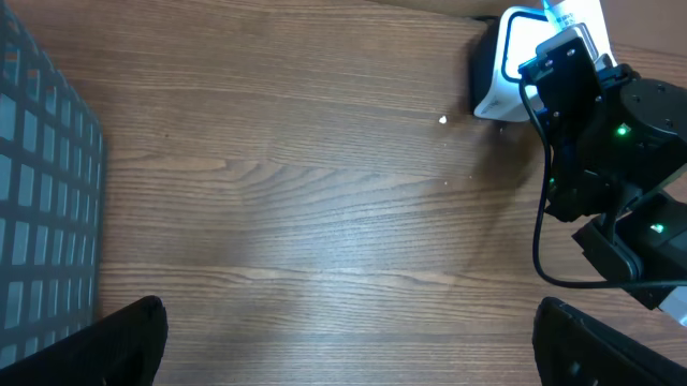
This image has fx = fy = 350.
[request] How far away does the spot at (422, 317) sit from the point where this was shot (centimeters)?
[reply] 41.5 cm
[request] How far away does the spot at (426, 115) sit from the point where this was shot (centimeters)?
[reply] 47.4 cm
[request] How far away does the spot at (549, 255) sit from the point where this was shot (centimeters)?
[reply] 46.6 cm
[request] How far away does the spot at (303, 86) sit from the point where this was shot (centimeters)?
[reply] 44.8 cm
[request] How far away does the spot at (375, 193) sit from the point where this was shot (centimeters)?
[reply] 43.6 cm
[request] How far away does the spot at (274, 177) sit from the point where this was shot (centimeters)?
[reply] 41.5 cm
